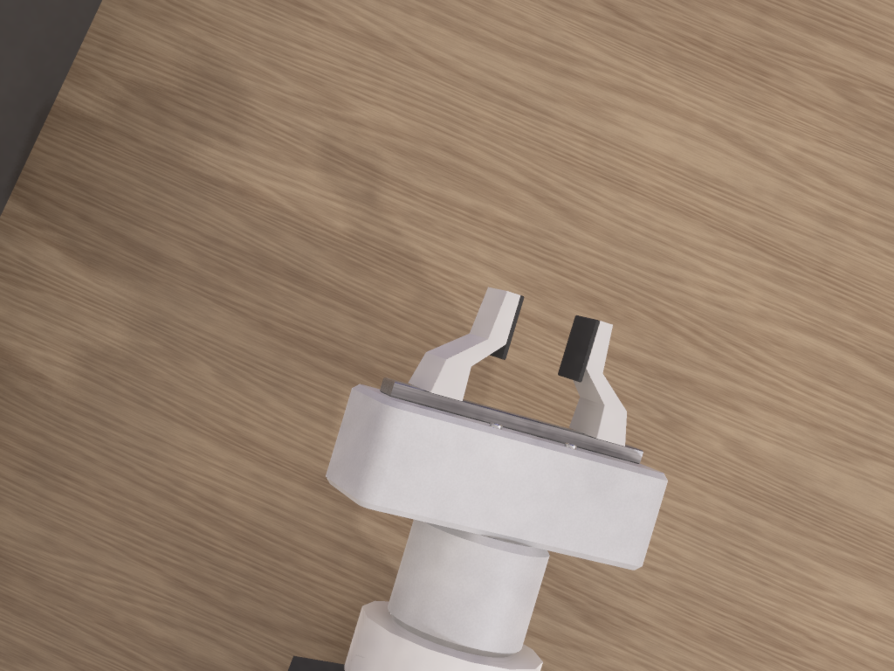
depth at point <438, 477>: 19.4 inches
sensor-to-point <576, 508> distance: 20.4 inches
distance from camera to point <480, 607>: 19.8 inches
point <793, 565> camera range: 24.3 inches
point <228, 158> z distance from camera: 24.8 inches
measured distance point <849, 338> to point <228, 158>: 12.1 inches
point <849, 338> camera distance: 24.6 inches
